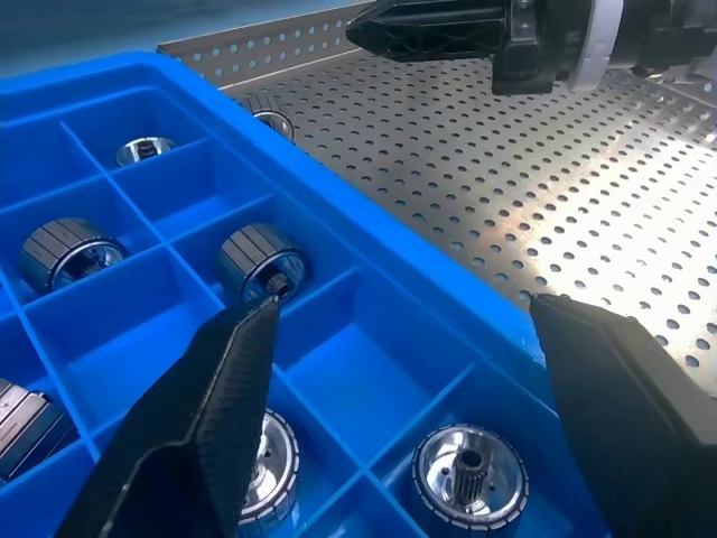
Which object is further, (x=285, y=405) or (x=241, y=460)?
(x=285, y=405)

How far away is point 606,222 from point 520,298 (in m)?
0.100

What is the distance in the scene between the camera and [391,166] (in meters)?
0.294

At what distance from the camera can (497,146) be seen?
32.3cm

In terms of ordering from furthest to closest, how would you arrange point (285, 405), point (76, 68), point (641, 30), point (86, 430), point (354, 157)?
1. point (354, 157)
2. point (76, 68)
3. point (641, 30)
4. point (285, 405)
5. point (86, 430)

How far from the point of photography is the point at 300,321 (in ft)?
0.533

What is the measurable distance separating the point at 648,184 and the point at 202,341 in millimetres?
337

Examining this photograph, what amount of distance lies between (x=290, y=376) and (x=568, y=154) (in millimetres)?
271

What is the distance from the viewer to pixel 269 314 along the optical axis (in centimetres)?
9.7

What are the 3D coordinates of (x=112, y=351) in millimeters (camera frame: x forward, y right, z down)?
(172, -98, 31)

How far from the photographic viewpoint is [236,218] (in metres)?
0.188

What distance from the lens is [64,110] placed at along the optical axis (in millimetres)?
212

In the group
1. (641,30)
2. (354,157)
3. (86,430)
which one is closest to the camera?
(86,430)

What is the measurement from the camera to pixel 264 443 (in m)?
0.134

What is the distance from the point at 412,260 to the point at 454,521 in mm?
81

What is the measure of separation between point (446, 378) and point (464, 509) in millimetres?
44

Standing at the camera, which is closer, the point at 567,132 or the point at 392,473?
the point at 392,473

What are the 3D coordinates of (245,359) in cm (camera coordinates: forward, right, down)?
(8.0, -2.1, 1.6)

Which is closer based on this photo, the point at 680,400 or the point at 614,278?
the point at 680,400

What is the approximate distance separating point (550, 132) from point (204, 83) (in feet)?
0.855

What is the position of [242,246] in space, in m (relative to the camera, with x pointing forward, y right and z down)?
(0.177, -0.048, -0.011)

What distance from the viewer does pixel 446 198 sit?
0.275m

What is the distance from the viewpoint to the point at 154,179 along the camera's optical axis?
8.21 inches
